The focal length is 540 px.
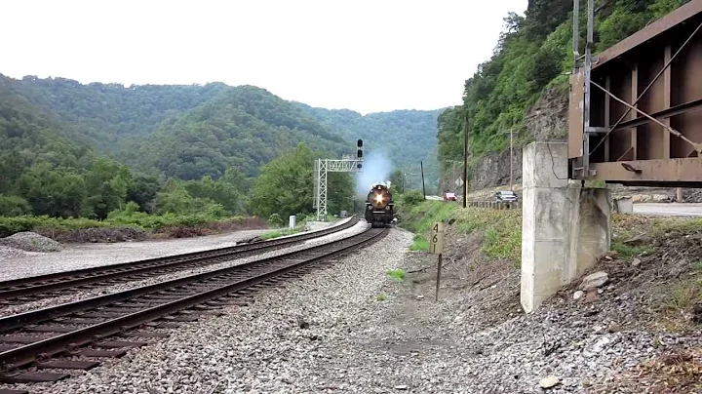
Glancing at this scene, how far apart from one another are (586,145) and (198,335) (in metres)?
6.16

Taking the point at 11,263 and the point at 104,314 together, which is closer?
the point at 104,314

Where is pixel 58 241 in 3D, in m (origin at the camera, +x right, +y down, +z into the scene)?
(-16.15, 2.44, 29.78)

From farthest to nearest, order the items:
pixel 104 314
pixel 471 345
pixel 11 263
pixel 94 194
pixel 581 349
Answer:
1. pixel 94 194
2. pixel 11 263
3. pixel 104 314
4. pixel 471 345
5. pixel 581 349

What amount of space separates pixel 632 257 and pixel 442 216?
30916mm

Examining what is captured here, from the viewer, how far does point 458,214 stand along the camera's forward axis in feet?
109

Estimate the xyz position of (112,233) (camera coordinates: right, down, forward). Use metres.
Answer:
(-14.57, 2.23, 33.03)

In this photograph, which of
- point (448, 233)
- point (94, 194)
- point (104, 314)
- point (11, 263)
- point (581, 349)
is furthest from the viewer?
point (94, 194)

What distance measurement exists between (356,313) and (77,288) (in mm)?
6567

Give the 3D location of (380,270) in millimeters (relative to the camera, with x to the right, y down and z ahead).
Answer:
(957, 2369, 17391)

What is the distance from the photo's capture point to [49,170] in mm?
75938

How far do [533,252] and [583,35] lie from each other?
48136mm

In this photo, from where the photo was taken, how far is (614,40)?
135 feet

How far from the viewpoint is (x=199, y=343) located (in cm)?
748

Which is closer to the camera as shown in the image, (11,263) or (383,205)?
(11,263)

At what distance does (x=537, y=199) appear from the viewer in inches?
328

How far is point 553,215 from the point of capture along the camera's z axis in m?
8.34

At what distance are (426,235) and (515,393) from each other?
26082 mm

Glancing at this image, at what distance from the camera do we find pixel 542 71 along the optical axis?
5662 cm

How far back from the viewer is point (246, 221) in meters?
56.6

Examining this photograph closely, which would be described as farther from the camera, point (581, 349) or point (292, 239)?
point (292, 239)

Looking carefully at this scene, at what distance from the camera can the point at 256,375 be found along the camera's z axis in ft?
20.9

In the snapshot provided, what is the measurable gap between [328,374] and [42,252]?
22364 millimetres
